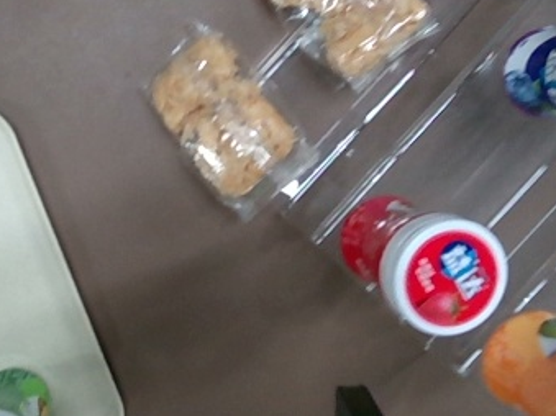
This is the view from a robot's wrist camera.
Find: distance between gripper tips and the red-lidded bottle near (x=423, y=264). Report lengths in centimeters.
Approximately 16.9 cm.

